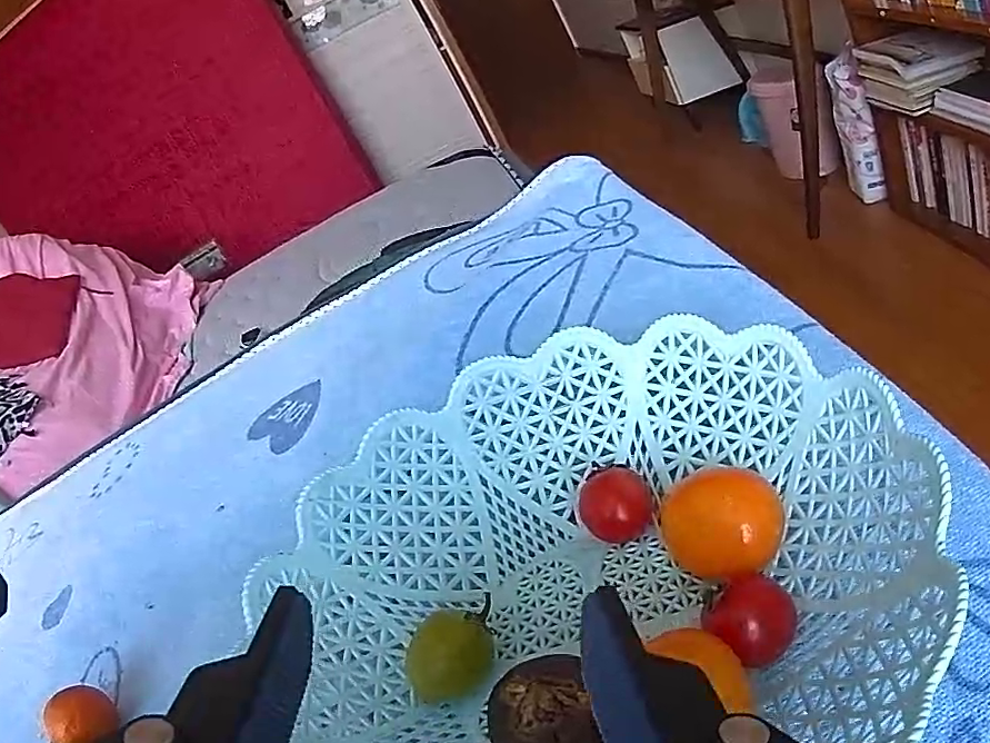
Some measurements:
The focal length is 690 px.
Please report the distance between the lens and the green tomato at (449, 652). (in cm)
21.4
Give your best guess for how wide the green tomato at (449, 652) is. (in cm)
3.0
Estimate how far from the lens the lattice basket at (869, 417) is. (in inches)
6.9
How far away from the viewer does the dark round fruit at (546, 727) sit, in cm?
17.5
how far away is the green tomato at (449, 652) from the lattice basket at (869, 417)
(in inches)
6.0
